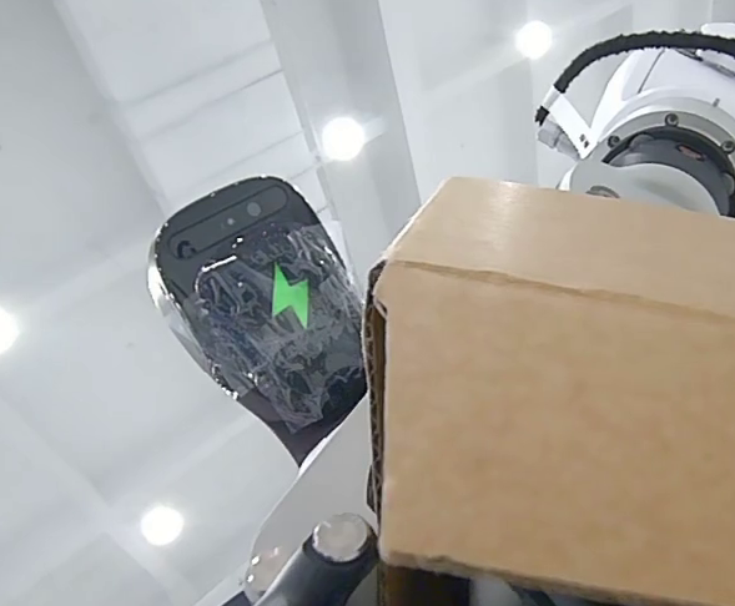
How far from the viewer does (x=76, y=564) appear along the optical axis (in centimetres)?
468.7

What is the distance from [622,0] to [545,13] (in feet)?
2.73

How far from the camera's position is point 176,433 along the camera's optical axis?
4.76 metres

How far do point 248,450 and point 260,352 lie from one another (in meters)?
4.83

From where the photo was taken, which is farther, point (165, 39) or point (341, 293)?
point (165, 39)

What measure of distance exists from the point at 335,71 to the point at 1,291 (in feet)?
8.52

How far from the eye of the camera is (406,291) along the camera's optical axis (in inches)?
3.49

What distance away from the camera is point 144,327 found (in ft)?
14.75

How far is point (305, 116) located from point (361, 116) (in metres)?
0.40

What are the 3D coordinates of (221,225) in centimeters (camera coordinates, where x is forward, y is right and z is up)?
(52.3, -11.9, 5.9)

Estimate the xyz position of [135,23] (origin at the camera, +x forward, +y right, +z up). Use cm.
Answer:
(398.4, -136.6, 162.7)

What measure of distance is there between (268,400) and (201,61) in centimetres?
412.5

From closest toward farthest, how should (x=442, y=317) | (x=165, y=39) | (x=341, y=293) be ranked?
1. (x=442, y=317)
2. (x=341, y=293)
3. (x=165, y=39)

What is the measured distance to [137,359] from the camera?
4.53m

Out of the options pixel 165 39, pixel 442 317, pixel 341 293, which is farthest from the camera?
pixel 165 39

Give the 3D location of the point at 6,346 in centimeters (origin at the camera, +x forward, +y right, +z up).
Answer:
(416.5, -230.2, -30.1)

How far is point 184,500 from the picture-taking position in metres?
4.92

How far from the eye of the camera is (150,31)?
4.03 meters

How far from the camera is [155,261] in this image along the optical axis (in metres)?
0.51

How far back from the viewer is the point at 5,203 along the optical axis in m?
3.99

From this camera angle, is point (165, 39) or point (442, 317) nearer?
point (442, 317)

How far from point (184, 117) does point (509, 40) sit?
2341mm
